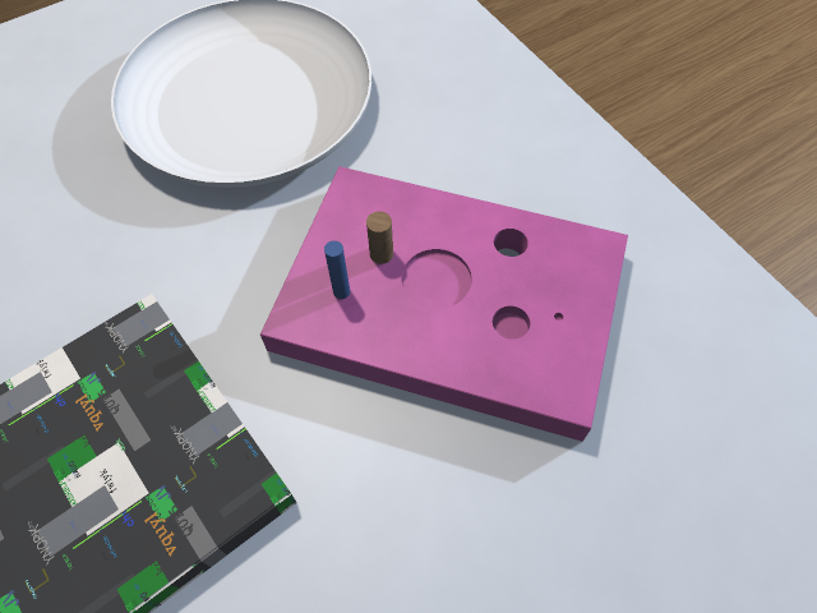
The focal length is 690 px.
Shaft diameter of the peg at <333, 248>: 1.0 centimetres
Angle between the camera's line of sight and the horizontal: 60°
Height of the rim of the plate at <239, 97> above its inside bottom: 1.9 centimetres
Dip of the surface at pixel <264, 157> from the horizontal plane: 0°
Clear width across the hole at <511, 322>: 2.1 centimetres
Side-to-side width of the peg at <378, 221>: 1.4 centimetres
